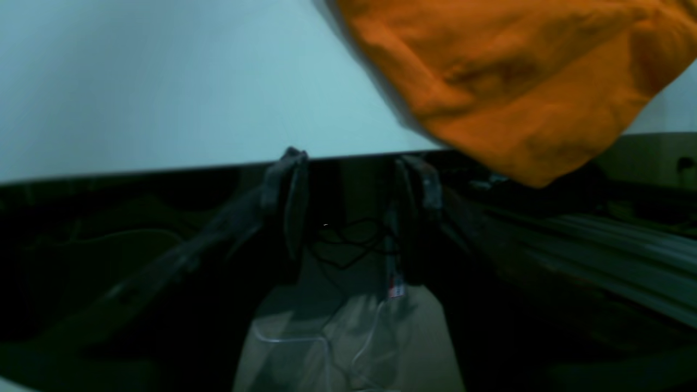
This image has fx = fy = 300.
From the camera, how far is the spot at pixel [470, 142]? 15.3 centimeters
how far is it the spot at pixel [267, 90] to the spot at pixel [144, 137] 5.4 centimeters
What's the distance from my viewpoint to the spot at pixel [267, 90]? 13.0 centimeters
distance from the spot at pixel [382, 105] to the spot at pixel [421, 47]? 3.2 centimeters
